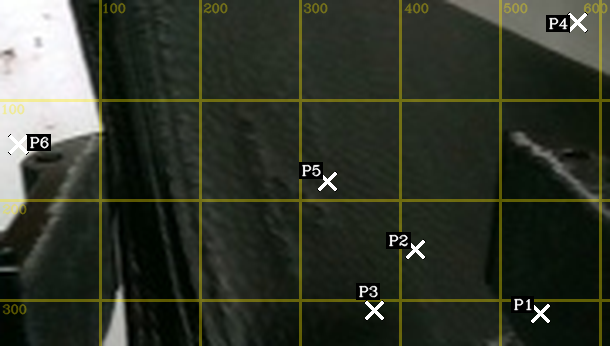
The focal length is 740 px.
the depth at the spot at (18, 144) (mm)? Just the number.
258
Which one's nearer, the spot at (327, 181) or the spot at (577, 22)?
spot at (327, 181)
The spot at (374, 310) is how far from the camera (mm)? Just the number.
118
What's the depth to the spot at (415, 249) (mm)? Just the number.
136
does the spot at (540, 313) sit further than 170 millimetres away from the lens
no
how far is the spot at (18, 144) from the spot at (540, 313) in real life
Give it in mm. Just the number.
208
